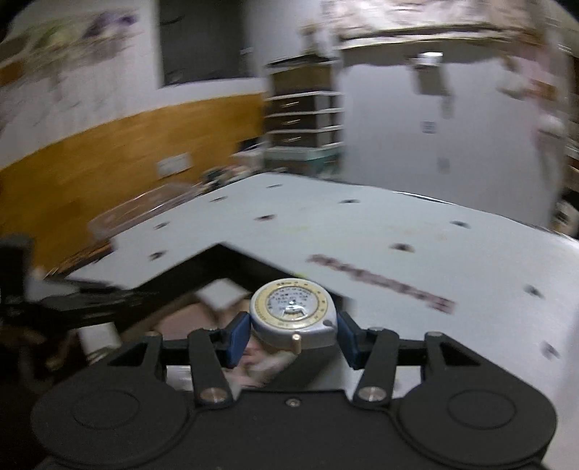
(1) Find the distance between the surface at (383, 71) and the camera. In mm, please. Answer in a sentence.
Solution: Measured from the camera, the surface at (383, 71) is 1030 mm away.
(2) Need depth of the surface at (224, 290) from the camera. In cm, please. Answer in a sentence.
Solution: From the lens, the surface at (224, 290) is about 31.6 cm away.
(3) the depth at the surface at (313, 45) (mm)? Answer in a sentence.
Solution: From where the picture was taken, the surface at (313, 45) is about 1093 mm away.
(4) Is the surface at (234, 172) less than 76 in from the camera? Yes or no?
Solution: yes
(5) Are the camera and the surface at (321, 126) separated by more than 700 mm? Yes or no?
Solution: yes
